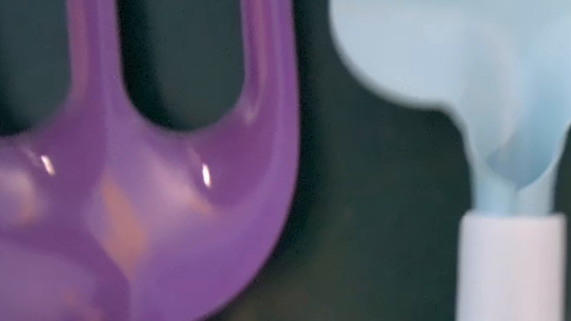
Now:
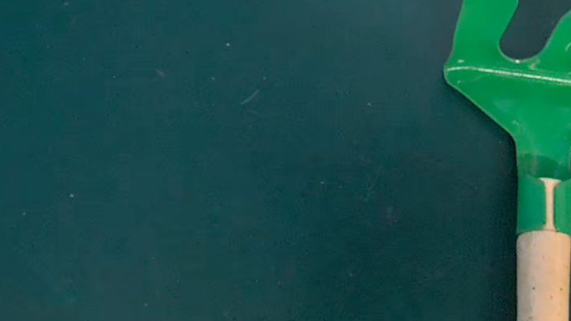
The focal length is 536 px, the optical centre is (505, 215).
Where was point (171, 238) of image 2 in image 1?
out of view
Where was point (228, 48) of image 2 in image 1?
out of view
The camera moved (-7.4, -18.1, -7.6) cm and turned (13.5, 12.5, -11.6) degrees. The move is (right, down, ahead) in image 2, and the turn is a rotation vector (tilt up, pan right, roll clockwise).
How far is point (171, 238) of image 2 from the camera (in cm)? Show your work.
Match in image 1: out of view, so can't triangulate
Estimated depth ≈ 16.4 cm
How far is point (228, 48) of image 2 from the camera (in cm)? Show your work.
Match in image 1: out of view, so can't triangulate
Estimated depth ≈ 17.3 cm
